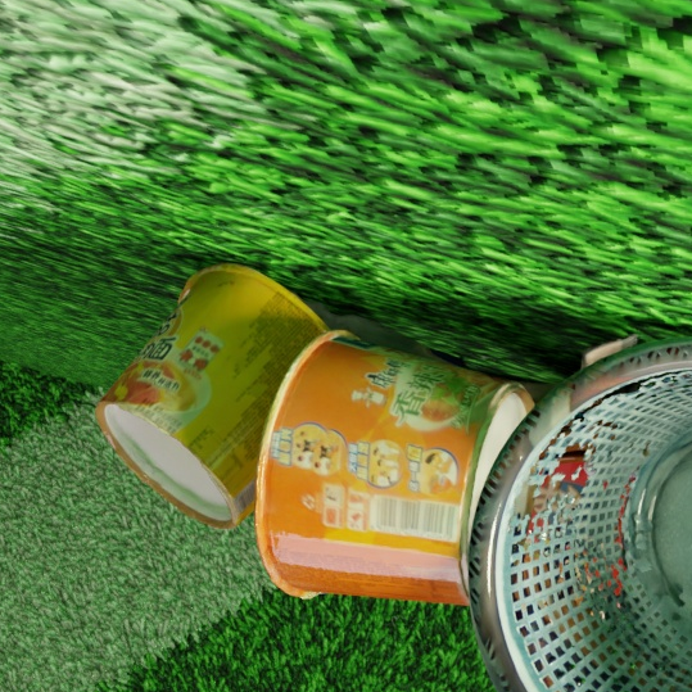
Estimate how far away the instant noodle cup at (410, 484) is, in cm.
64.1
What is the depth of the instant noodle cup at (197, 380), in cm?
71.3
